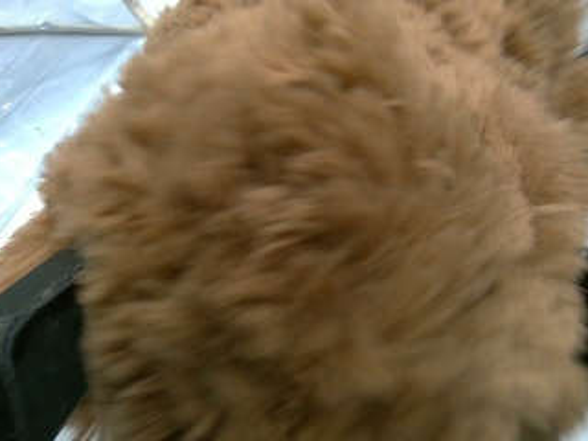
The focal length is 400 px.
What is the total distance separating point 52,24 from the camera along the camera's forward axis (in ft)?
1.086

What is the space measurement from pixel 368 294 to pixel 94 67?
311 millimetres

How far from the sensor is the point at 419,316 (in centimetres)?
5.5

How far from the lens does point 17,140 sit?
9.97 inches

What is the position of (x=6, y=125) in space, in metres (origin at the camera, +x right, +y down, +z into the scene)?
(-0.194, -0.064, 0.264)

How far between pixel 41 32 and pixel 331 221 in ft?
1.274

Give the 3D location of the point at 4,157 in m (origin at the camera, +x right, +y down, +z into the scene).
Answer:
(-0.182, -0.040, 0.246)

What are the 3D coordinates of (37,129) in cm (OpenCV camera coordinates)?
(-16.8, -6.0, 25.7)

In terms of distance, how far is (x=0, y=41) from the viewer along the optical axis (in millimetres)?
331

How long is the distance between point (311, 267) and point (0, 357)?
42 mm

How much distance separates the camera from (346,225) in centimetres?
5.6

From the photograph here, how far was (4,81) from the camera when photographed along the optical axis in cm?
29.5

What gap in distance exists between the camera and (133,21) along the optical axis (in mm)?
309

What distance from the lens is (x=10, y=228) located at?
0.211 meters

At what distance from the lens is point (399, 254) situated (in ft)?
0.183
